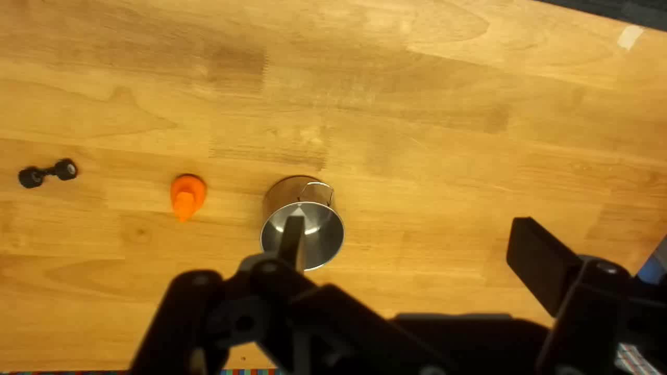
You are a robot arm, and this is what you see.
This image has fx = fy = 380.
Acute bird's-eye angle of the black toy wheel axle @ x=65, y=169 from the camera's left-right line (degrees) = 9°
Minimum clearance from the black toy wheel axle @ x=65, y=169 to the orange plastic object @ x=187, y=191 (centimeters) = 9.8 centimetres
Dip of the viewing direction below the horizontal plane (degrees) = 59°
